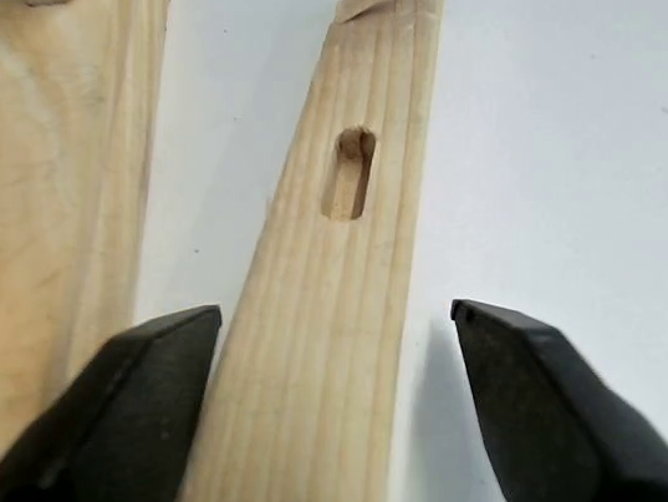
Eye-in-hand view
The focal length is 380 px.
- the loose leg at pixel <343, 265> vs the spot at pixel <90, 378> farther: the loose leg at pixel <343, 265>
